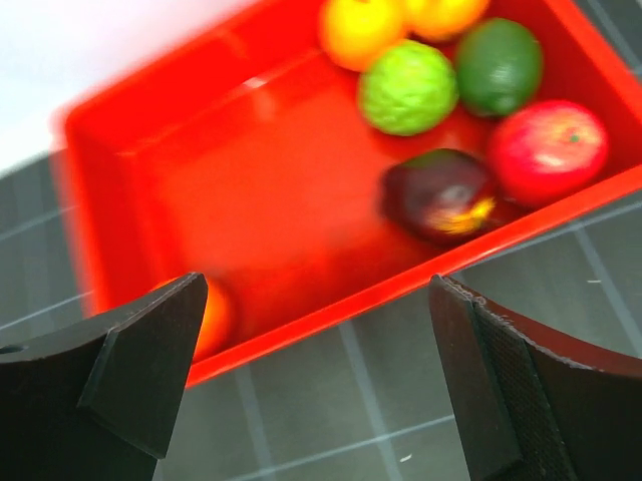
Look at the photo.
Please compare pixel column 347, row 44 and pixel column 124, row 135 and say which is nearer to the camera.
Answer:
Pixel column 347, row 44.
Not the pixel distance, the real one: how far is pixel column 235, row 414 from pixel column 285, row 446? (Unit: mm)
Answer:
53 mm.
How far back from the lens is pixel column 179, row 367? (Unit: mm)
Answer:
123 mm.
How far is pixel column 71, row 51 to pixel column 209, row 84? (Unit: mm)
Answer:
145 mm.
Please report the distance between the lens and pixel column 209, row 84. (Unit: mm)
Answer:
387 mm.
